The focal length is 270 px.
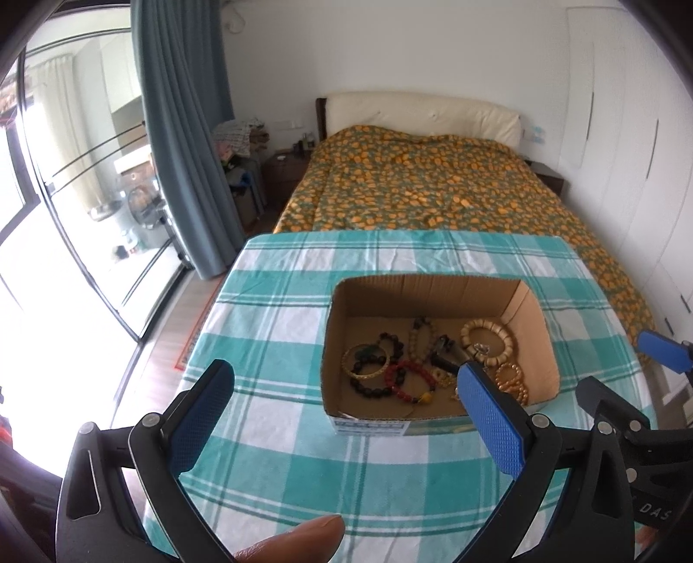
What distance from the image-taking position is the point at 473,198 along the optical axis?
1.307 m

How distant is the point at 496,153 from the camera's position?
1640mm

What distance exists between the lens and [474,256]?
53.3cm

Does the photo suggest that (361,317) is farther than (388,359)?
Yes

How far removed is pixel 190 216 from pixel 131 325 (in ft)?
2.616

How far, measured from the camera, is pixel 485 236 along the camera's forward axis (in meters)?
0.584

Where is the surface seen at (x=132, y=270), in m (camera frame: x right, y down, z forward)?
(-1.969, -0.158, 1.910)

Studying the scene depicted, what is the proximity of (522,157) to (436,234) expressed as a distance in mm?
2245

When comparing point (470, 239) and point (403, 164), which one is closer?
point (470, 239)

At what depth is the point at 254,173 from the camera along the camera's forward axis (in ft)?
6.486

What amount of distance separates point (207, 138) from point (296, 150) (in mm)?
944

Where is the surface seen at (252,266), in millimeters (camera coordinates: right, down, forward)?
(-202, -46, 566)

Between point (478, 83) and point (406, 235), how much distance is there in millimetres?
2034

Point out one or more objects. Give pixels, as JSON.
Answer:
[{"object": "gold bangle", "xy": [366, 364]}]

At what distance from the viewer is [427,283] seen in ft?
1.223

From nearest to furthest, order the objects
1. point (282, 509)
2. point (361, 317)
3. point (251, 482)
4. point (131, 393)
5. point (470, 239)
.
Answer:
point (282, 509), point (251, 482), point (361, 317), point (470, 239), point (131, 393)

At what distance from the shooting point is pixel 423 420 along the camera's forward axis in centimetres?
24.0

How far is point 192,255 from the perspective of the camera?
154.8 centimetres
